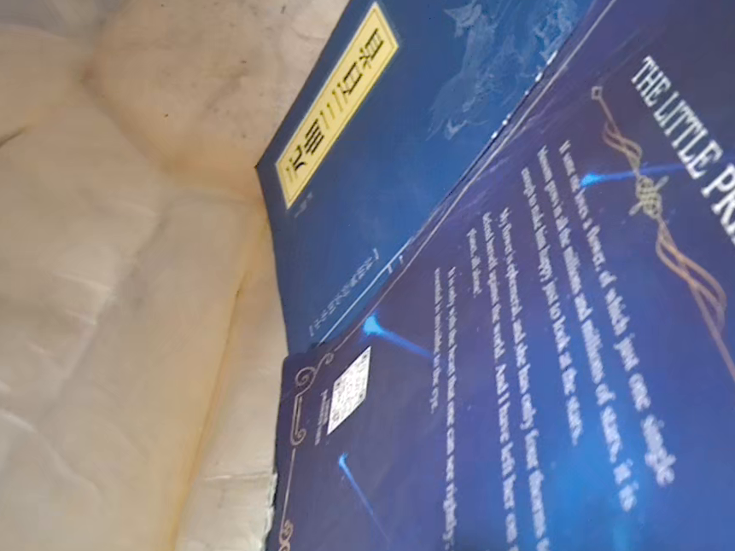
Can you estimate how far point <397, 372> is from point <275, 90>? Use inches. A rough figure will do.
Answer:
6 in
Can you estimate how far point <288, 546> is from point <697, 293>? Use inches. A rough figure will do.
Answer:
5 in
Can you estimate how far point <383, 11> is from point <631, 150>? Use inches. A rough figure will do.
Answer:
6 in
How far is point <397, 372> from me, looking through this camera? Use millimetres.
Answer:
148 mm
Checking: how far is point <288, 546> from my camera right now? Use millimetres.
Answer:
160 mm
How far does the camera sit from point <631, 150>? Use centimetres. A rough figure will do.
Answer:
10 cm
